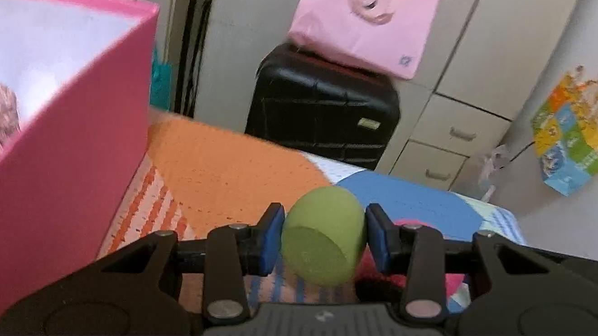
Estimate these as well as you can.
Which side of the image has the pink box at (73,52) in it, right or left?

left

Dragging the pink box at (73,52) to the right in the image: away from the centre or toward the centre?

toward the centre

